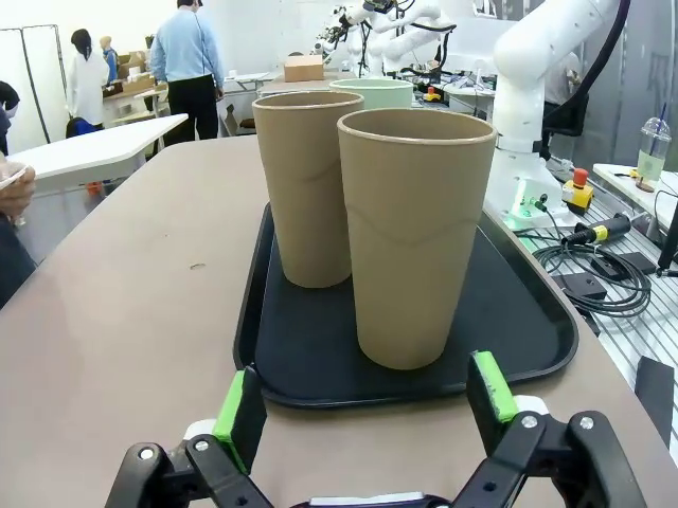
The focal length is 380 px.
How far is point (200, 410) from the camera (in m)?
0.230
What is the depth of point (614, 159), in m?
2.808
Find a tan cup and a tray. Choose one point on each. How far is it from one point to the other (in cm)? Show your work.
Tan cup: at (415, 164), depth: about 16.6 cm
Tray: at (295, 333), depth: about 29.0 cm
Offset in the image plane: about 12.1 cm
Depth offset = 29.0 - 16.6 = 12.4 cm
Distance = sqrt(offset in the image plane^2 + depth offset^2) = sqrt(12.1^2 + 12.4^2) = 17.3 cm
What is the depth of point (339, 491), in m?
0.183
